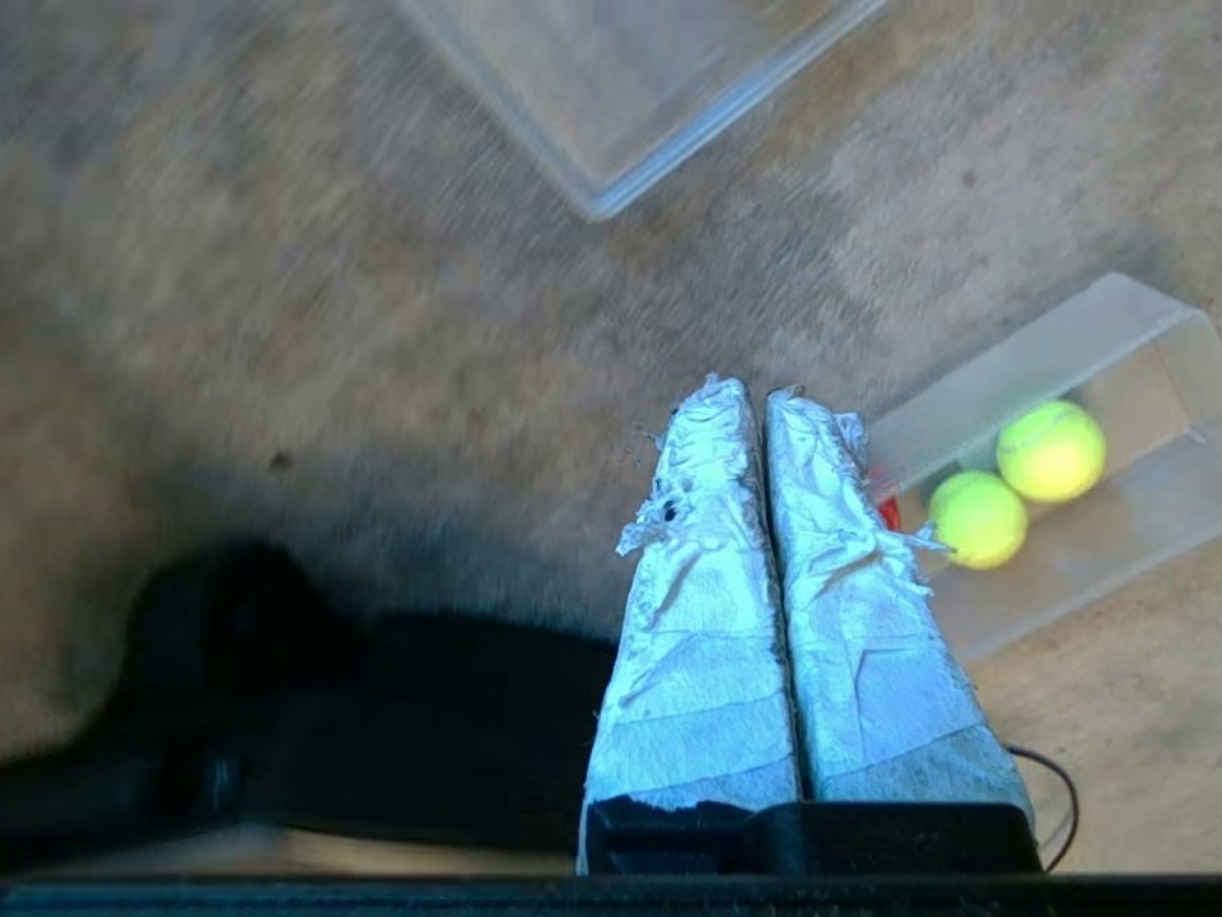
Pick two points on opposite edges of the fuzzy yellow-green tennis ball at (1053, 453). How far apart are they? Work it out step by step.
Actual size ≈ 6.3 cm
Opposite edges: (1009, 483), (1098, 424)
Size in pixels = sqrt((1098 - 1009)^2 + (483 - 424)^2) = 107 px
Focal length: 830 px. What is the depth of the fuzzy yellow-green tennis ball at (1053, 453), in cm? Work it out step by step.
Depth = focal length * actual size / size in pixels = 830 * 6.3 / 107 = 48.9 cm
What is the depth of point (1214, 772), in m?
0.855
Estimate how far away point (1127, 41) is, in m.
0.423
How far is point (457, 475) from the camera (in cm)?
54.8
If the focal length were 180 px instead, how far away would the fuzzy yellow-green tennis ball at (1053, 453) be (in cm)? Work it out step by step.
Depth = focal length * actual size / size in pixels = 180 * 6.3 / 107 = 10.6 cm
